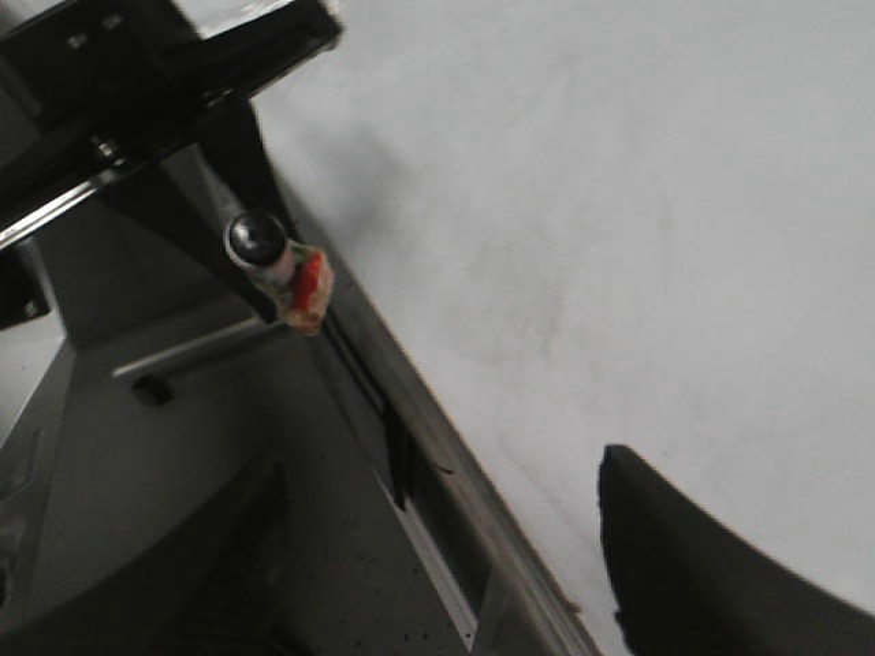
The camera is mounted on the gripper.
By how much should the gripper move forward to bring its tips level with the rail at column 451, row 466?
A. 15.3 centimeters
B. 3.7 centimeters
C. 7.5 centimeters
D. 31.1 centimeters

A. 15.3 centimeters

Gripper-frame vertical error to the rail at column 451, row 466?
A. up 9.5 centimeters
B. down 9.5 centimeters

B. down 9.5 centimeters

